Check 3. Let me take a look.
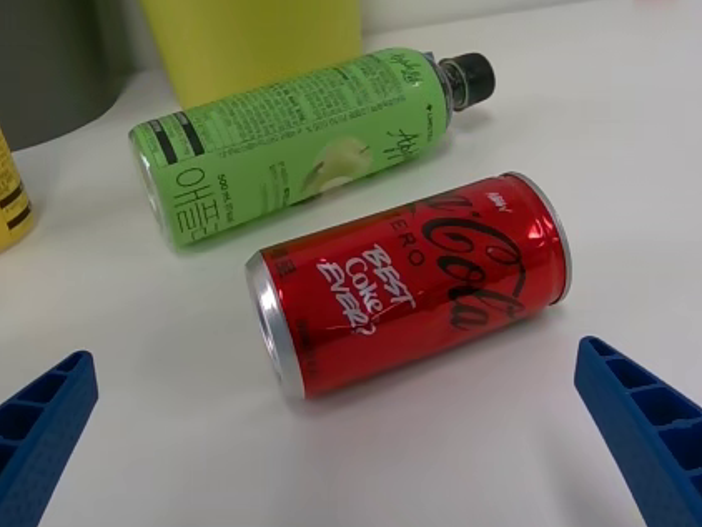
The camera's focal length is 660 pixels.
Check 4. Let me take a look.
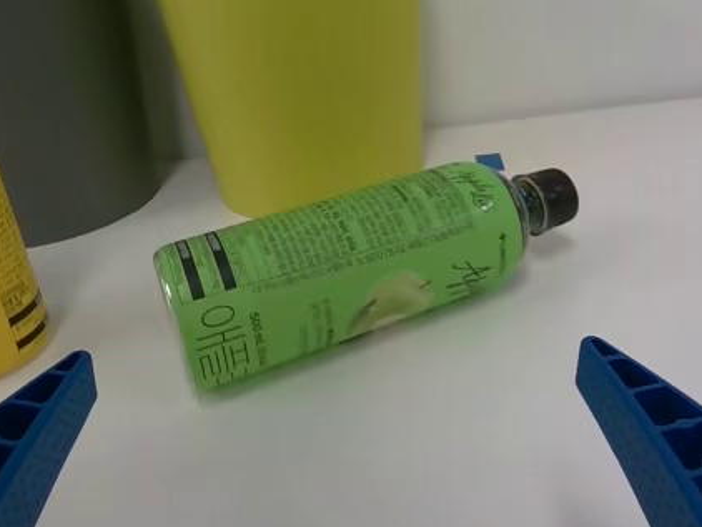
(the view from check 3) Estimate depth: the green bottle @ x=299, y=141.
12.6 in
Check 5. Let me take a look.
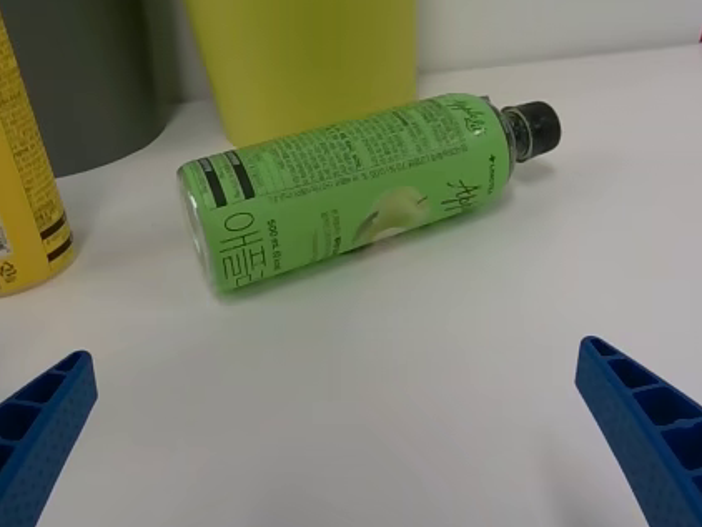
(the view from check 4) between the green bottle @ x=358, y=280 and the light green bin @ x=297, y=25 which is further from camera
the light green bin
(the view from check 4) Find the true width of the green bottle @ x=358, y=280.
2.4 in
